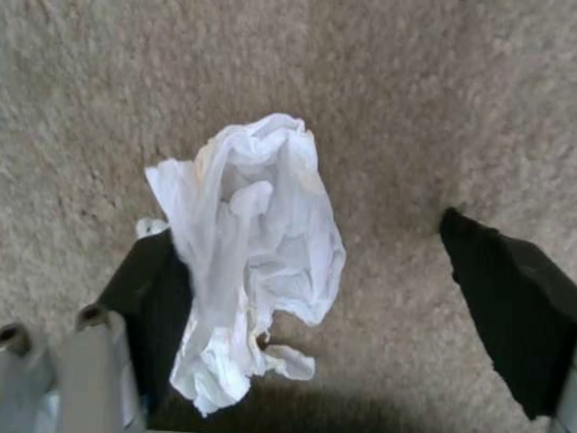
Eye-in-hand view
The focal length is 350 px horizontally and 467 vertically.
Input: Pixel (342, 316): less than 10 inches from camera? Write 1 for yes and 0 for no.
Output: 1
Input: So how far away from us is the white tissue at (253, 255) in this picture? (in inches) A rough figure will do. Answer in a sentence.
Output: It's roughly 5 inches from the lens.
Input: how far apart the floor at (447, 78) and the white tissue at (253, 255)
(in inches) A rough figure will do. Answer in a sentence.
Output: I get 3 inches.
Input: How far is pixel (136, 212) located from pixel (395, 144)? (in inches) A rough figure will do. Tell me briefly.
Output: Close to 4 inches.
Input: How far off is the floor at (447, 78) from whoever took this picture? (in inches) A rough figure will do. Answer in a sentence.
Output: The floor at (447, 78) sits about 4 inches away.
Input: What's the 3D distance pixel (342, 316) to pixel (399, 50)? (in inches) A rough figure will do. Answer in a sentence.
Output: It comes to 3 inches.
Input: Estimate how far from the lens pixel (129, 369) is. (in inches) A rough figure will do. Tell me briefly.
Output: 3 inches from the camera.
Input: Which is nearest the camera out of pixel (136, 212) and pixel (395, 144)? Tell me briefly.
Output: Should be pixel (395, 144).
